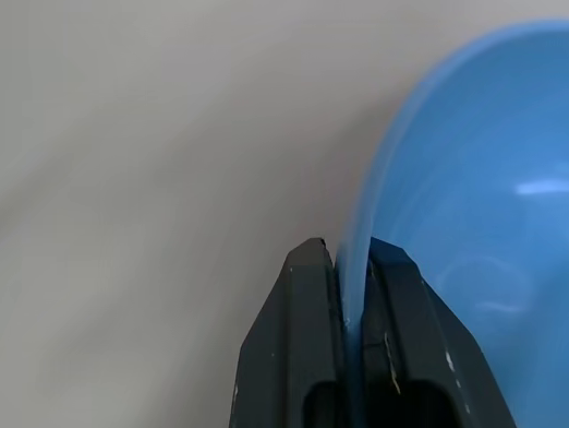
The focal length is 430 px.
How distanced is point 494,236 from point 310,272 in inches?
3.11

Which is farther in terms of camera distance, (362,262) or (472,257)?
(472,257)

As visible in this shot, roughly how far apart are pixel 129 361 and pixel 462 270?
9.9 cm

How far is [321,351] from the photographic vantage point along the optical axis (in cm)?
6.1

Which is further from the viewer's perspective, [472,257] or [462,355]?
[472,257]

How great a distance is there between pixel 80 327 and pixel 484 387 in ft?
0.36

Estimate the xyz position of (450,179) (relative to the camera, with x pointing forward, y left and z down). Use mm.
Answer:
(115, -45, -9)

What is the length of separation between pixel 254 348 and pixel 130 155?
10.1 centimetres

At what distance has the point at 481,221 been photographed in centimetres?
12.4

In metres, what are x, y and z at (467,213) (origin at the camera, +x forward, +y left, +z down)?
(0.122, -0.052, 0.000)

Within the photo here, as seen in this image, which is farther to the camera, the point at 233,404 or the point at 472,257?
the point at 472,257

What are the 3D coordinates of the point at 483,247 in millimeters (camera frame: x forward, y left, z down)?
(125, -58, 10)

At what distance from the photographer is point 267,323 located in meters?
0.07

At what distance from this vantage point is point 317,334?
6.3 cm

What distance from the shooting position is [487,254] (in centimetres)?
12.5

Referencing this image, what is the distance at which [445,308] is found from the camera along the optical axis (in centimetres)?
6.8

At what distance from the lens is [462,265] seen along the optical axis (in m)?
0.12

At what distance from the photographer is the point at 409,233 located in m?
0.12

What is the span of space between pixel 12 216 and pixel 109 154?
3.4 cm

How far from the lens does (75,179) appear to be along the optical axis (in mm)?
139

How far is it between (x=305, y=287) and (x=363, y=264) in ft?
0.04
